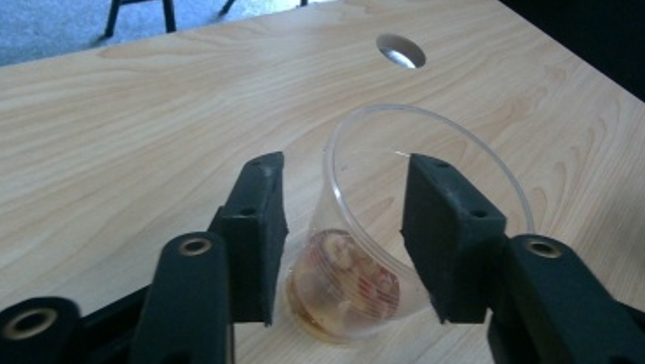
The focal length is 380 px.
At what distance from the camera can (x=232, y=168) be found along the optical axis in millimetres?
216

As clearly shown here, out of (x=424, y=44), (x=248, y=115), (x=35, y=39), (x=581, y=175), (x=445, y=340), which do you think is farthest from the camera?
(x=35, y=39)

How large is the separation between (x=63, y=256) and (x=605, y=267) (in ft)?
1.049

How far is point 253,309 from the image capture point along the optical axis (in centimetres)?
8.0

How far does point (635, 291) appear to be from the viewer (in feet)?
0.837

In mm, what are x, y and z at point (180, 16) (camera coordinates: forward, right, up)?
(1194, -463, 540)

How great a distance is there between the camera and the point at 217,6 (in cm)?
128.9

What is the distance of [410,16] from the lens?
392mm

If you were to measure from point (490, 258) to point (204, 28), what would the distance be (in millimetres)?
272

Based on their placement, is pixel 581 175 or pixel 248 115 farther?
pixel 581 175

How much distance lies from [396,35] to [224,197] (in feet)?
0.818

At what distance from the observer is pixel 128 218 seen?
0.180 metres

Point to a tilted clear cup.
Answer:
(394, 225)

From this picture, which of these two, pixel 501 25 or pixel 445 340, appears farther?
pixel 501 25

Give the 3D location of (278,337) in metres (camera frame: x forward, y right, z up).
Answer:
(0.170, -0.020, -0.069)

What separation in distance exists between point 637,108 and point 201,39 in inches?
18.06

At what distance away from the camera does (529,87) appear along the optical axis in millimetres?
375

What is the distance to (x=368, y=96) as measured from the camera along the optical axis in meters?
0.292
